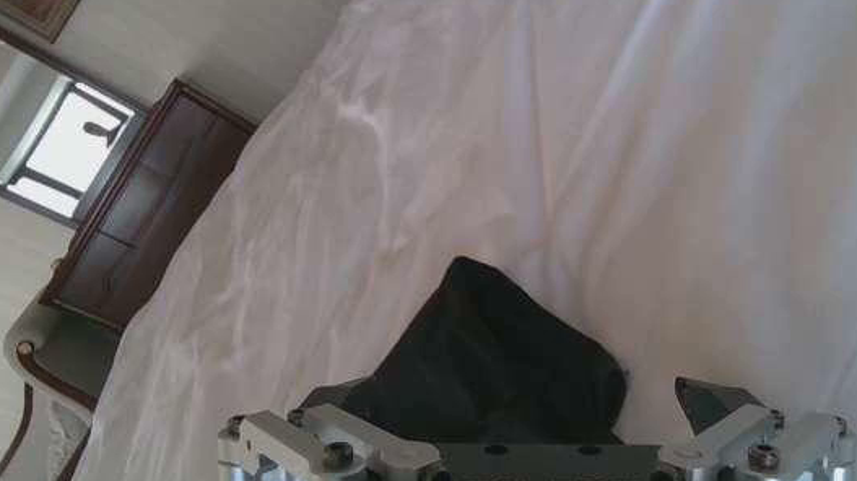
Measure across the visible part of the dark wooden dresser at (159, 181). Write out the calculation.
Actual span ~ 113.8 cm
Edges: (77, 311), (212, 99)
Span in pixels = sqrt((212 - 77)**2 + (311 - 99)**2) = 251 px
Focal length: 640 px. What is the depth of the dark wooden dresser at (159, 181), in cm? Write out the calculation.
Depth = focal length * actual span / span in pixels = 640 * 113.8 / 251 = 290.2 cm
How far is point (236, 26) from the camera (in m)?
3.220
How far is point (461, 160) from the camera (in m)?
0.466
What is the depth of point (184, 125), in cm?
280.6
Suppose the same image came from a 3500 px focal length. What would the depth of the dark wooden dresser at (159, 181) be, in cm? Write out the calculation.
Depth = focal length * actual span / span in pixels = 3500 * 113.8 / 251 = 1586.9 cm
